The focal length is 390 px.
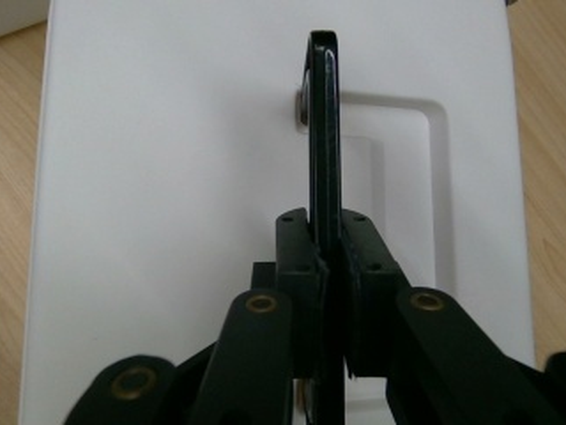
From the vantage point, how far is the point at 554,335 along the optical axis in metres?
0.26

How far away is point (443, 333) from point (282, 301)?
2.8cm

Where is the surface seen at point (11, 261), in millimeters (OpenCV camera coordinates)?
(-151, 27, 215)

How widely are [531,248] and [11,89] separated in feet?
1.13

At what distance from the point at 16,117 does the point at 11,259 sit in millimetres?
82

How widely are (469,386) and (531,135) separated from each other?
0.28 meters

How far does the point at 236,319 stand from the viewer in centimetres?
6.8

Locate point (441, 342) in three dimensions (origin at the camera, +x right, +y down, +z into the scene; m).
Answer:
(0.025, 0.021, 0.061)

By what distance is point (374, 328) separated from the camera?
0.08 metres

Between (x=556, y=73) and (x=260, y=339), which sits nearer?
(x=260, y=339)

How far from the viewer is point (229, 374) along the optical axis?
0.06m

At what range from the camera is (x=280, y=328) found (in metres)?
0.07

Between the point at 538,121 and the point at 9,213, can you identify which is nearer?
the point at 9,213

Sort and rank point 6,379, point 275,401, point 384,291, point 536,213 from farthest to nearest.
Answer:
point 536,213 > point 6,379 > point 384,291 > point 275,401

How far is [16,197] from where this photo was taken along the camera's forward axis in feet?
0.72

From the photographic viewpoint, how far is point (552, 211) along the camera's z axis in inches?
10.50

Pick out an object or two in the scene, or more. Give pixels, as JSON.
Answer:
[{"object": "thin black handle", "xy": [321, 133]}, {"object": "lid", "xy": [161, 177]}]

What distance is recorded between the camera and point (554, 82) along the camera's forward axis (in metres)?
0.28
